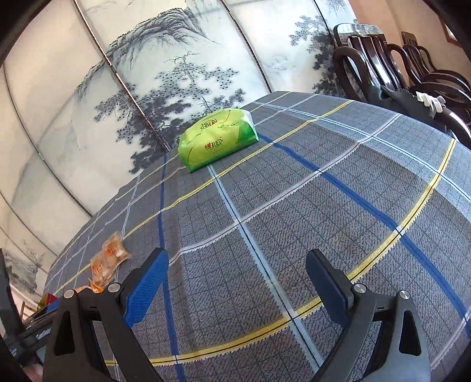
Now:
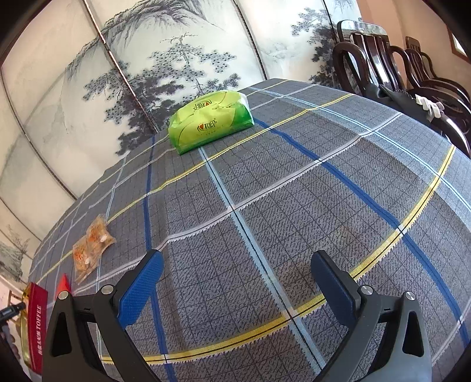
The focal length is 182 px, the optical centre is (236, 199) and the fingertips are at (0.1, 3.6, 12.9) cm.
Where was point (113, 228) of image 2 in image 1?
[129, 244]
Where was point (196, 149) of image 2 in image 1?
[205, 166]
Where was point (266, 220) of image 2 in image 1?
[269, 230]
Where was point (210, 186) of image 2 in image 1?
[218, 201]
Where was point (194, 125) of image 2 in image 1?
[202, 144]
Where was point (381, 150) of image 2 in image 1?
[379, 154]
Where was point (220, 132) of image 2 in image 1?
[226, 149]
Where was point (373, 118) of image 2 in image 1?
[372, 123]
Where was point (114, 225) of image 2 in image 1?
[130, 240]
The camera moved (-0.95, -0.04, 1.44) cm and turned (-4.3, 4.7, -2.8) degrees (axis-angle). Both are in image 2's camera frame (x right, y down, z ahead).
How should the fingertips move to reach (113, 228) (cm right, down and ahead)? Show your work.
In image 1: (129, 244)
Lens distortion: too large to triangulate
Estimated depth ≈ 23.1 cm
Right of the camera ≈ -18.9 cm
Down from the camera ≈ 4.6 cm
From the fingertips = (right, down, depth) − fingertips = (-18.9, 4.6, 23.1) − (0.1, 3.6, 12.9) = (-19.0, 1.0, 10.2) cm
Between the fingers? no
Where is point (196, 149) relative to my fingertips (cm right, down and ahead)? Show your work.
In image 1: (205, 166)
Lens distortion: small
Without the rotation = (205, 166) rotated by (4.3, -4.7, 2.8) degrees = (191, 149)
Shift in x = 191 − 196 = -5 px, too small to triangulate
Estimated depth ≈ 28.9 cm
Right of the camera ≈ -6.6 cm
Down from the camera ≈ -8.3 cm
From the fingertips = (right, down, depth) − fingertips = (-6.6, -8.3, 28.9) − (0.1, 3.6, 12.9) = (-6.7, -11.9, 16.0) cm
Between the fingers? no
